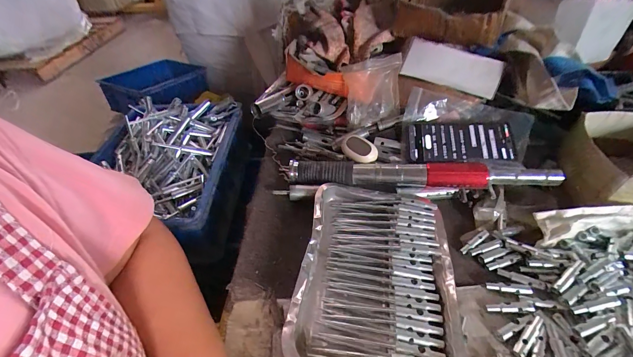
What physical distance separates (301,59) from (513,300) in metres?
0.503

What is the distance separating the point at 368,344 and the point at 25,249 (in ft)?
0.981

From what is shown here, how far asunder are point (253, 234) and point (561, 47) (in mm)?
557

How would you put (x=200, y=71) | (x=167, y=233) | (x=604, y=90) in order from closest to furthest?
1. (x=167, y=233)
2. (x=604, y=90)
3. (x=200, y=71)

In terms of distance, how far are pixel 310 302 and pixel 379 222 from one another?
0.144 meters

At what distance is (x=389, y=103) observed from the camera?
573 mm

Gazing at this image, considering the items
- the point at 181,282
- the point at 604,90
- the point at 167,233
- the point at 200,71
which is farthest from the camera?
the point at 200,71

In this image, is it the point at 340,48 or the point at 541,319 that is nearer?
the point at 541,319

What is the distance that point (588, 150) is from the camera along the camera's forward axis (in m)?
0.437

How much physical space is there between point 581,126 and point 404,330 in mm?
424

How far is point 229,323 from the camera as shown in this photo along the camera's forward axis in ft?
1.116

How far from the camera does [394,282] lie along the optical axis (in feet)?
1.166

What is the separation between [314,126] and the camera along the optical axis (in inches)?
22.53

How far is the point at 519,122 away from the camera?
496 mm

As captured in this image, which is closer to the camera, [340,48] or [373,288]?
[373,288]

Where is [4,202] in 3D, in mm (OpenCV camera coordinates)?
(-181, 14, 168)

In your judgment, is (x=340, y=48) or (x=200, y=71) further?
(x=200, y=71)

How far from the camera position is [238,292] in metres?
0.363

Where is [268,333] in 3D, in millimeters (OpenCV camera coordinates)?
(-54, 176, 331)

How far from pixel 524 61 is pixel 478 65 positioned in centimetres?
8.3

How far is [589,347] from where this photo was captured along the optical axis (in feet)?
0.983

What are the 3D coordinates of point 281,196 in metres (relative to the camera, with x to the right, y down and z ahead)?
(-0.057, 0.029, 0.468)

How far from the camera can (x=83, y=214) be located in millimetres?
233
